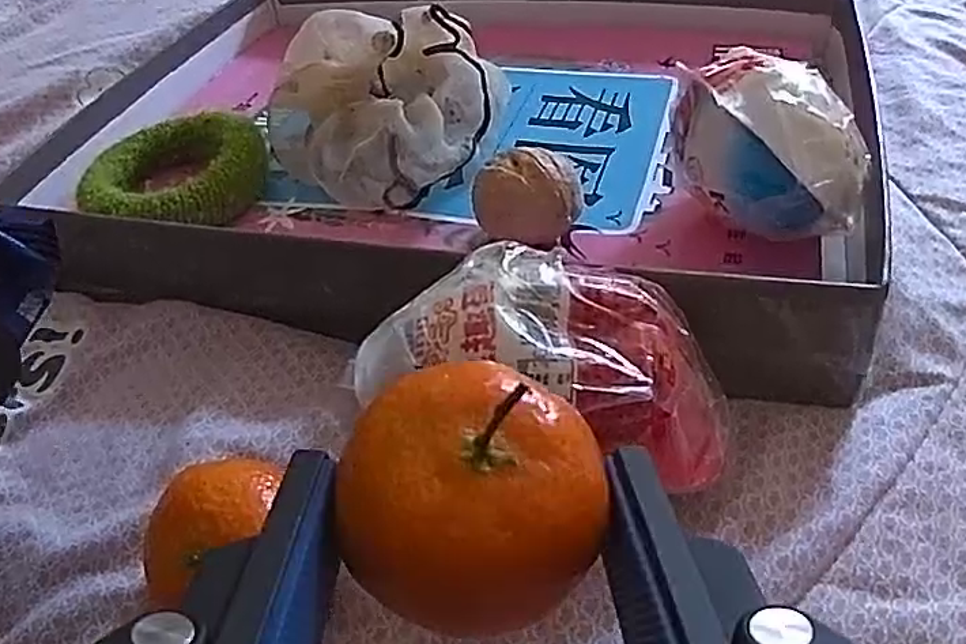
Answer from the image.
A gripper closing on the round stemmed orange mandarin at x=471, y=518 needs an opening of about 0.036 m.
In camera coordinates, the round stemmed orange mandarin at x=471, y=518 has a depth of 0.099 m.
